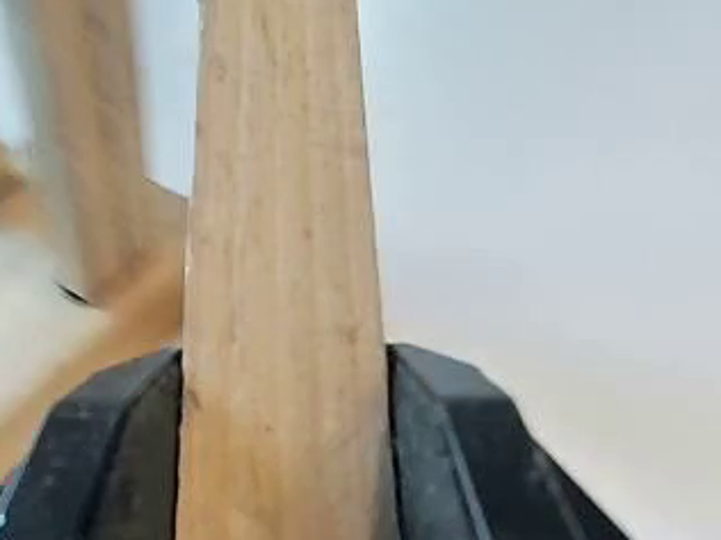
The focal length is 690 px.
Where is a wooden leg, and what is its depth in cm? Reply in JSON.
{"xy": [286, 502], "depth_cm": 8.8}
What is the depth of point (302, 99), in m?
0.12
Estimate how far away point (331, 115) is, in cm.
12.0
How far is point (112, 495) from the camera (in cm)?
6.7
